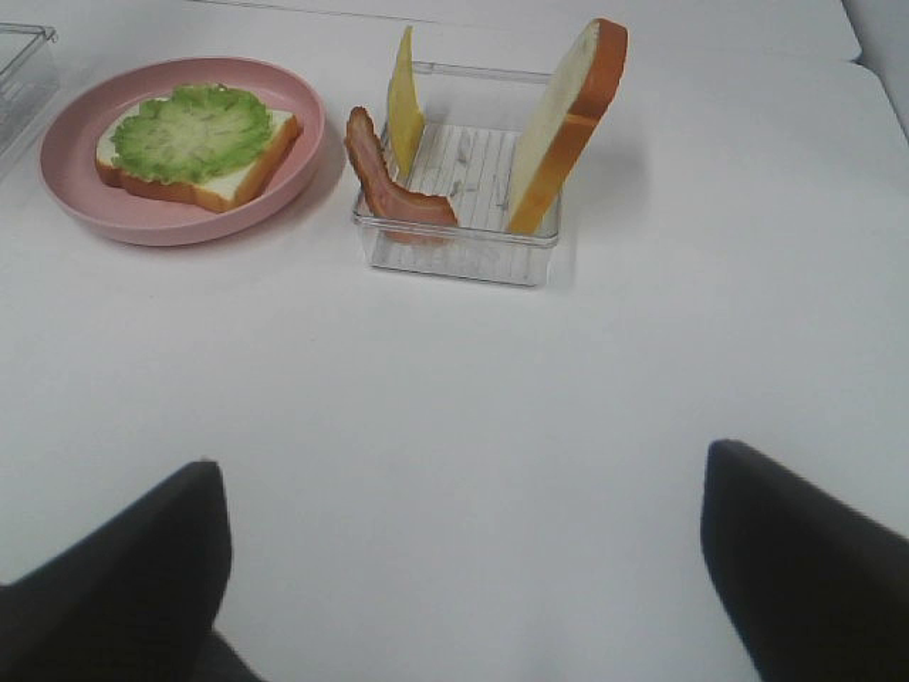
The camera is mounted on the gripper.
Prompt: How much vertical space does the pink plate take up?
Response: around 3.2 centimeters

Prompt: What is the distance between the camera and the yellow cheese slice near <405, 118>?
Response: around 53.7 centimeters

